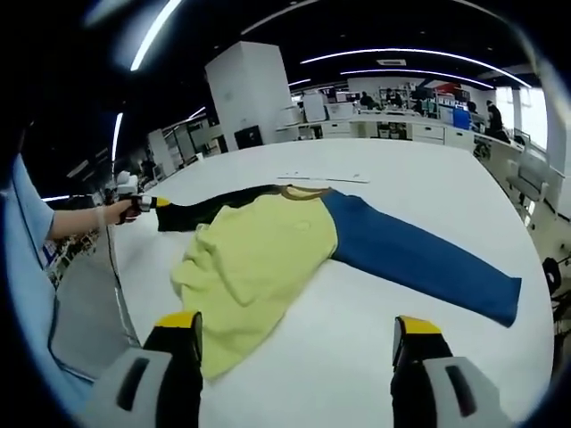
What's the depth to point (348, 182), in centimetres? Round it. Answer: 47 cm
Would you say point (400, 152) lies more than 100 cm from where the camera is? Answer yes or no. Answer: no
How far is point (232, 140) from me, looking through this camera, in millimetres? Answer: 2846 mm
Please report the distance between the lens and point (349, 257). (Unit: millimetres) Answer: 253 mm
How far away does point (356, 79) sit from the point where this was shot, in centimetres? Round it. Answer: 449 cm
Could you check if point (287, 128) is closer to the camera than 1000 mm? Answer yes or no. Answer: no
